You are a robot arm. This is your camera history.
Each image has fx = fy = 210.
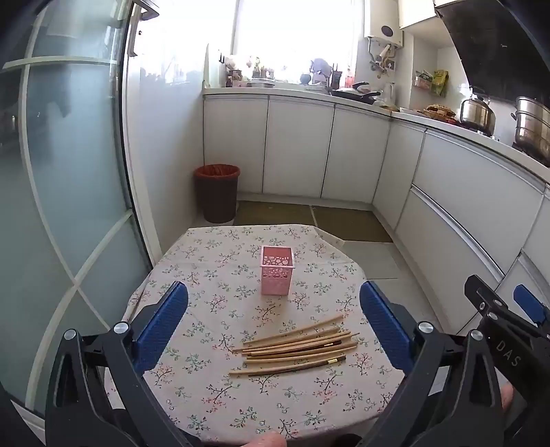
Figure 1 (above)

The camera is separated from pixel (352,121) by one thousand one hundred fifty-three millimetres.
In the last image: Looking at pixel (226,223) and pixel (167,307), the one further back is pixel (226,223).
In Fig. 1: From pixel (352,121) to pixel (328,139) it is one hundred ninety-seven millimetres.
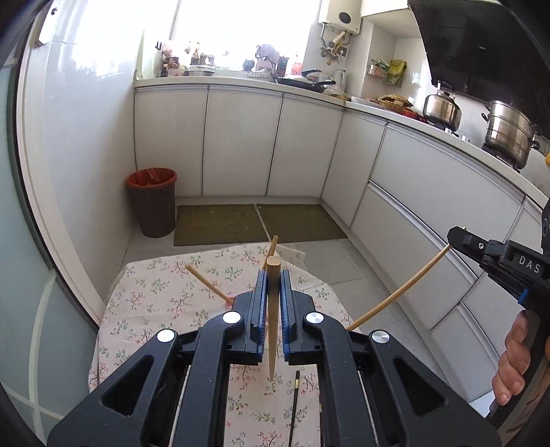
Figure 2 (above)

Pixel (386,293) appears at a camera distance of nine hundred fourteen millimetres.
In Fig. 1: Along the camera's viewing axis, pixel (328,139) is one thousand two hundred twenty-four millimetres out.
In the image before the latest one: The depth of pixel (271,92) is one thousand sixty-seven millimetres.
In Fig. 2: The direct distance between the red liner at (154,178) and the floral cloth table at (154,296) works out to seven hundred sixty-six millimetres.
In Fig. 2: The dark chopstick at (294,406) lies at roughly two hundred eighty-eight millimetres from the camera.
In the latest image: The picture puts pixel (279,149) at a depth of one thousand one hundred eighty-eight millimetres.
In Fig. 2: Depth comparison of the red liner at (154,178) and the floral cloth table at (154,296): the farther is the red liner.
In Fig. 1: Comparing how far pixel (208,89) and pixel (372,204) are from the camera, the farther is pixel (372,204).
